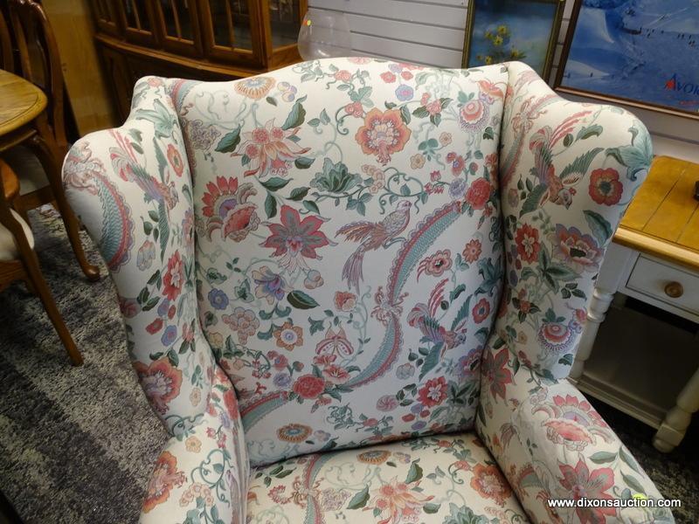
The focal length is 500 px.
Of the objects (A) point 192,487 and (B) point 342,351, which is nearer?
(A) point 192,487

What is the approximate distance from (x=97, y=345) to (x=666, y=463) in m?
1.62

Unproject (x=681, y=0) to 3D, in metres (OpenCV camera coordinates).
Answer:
(0.63, -0.49, 0.95)

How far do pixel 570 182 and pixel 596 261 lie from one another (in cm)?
11

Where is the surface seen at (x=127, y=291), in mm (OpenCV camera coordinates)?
(-260, 34, 590)

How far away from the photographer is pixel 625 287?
1.05 meters

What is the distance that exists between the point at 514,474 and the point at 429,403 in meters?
0.16

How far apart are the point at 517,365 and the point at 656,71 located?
72 centimetres

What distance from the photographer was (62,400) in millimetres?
1422

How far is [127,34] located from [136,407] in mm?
1423

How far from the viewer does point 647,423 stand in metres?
1.24

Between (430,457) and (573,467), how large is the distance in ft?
0.82

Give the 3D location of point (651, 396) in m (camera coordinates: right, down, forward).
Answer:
(0.75, 0.33, 1.25)

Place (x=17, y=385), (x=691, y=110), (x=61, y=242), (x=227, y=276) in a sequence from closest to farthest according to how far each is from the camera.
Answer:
(x=227, y=276) < (x=691, y=110) < (x=17, y=385) < (x=61, y=242)

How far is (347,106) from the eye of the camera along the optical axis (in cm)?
69

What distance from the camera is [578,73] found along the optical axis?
113cm

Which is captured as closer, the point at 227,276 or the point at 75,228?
the point at 227,276

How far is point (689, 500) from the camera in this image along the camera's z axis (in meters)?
1.16

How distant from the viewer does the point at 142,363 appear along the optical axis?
644mm

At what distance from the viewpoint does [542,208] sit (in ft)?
2.21

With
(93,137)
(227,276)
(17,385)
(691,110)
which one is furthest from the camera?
(17,385)

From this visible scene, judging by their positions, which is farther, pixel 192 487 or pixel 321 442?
pixel 321 442

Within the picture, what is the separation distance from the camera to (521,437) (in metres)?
0.74
